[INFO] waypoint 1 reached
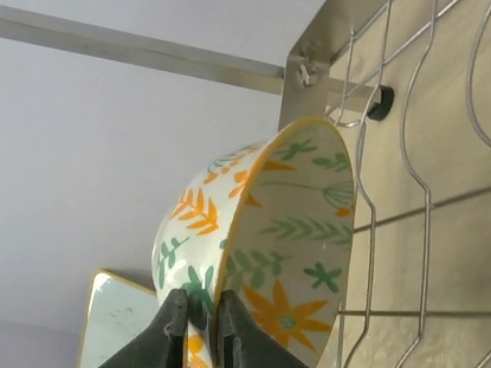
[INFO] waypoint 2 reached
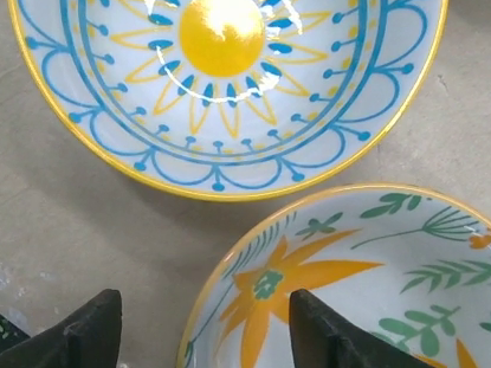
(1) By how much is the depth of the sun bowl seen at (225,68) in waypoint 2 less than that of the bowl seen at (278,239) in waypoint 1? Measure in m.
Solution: 0.034
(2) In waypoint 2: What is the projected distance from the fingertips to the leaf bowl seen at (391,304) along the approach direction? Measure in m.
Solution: 0.016
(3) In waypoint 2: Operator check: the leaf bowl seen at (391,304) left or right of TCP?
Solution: right
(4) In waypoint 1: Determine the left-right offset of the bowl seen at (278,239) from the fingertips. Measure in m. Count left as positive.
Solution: -0.032
